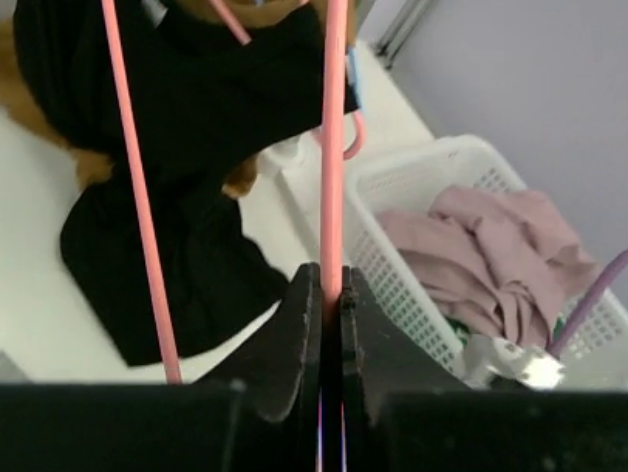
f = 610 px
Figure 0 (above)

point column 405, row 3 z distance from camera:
95.5 centimetres
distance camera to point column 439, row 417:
3.3 centimetres
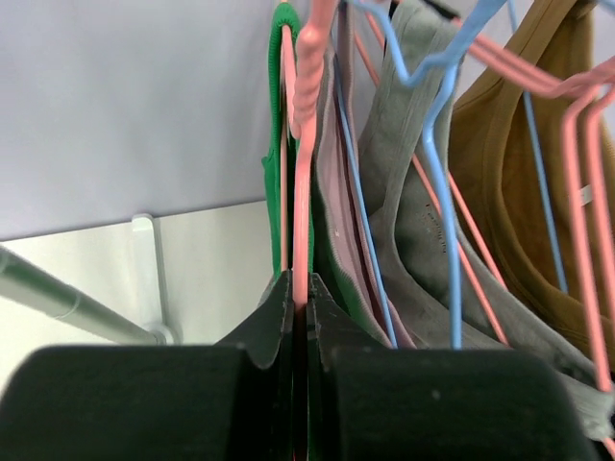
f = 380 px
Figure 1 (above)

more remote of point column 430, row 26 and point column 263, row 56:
Point column 263, row 56
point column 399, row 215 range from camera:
30.2 centimetres
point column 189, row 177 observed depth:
49.1 centimetres
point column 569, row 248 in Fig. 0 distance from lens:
68.9 centimetres
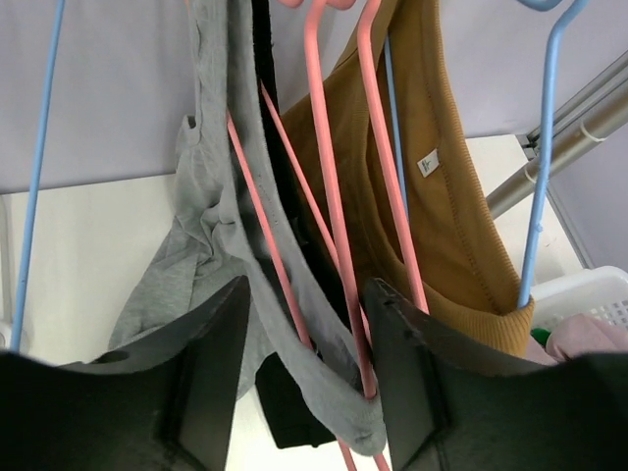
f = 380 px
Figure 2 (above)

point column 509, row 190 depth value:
35.3 centimetres
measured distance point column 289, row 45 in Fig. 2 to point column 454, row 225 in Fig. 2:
27.6 centimetres
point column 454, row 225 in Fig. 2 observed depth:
20.7 centimetres
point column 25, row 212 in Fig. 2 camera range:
47.3 centimetres
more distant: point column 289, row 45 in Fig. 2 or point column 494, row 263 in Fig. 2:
Point column 289, row 45 in Fig. 2
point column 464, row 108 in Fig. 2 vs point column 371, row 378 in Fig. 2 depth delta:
45.2 centimetres
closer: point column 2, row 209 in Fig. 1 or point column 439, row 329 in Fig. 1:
Point column 439, row 329 in Fig. 1
